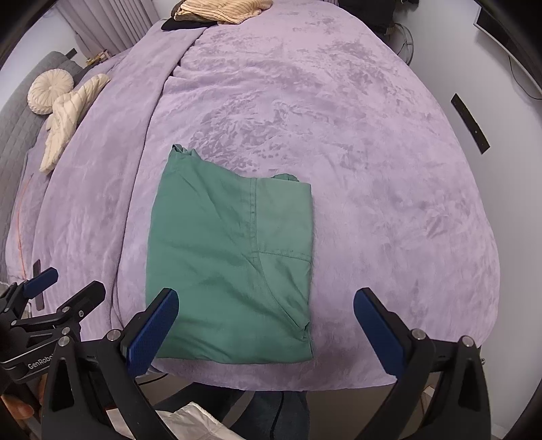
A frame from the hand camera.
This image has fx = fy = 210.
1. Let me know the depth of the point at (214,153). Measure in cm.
Estimated at 37.8 cm.
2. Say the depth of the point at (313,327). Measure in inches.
It's roughly 10.4 in from the lens.
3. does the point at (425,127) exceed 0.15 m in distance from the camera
yes
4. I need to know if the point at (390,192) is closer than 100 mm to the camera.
no
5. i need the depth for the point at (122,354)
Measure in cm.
Estimated at 5.7 cm.
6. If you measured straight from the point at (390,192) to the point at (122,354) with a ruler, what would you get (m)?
0.385 m or so.
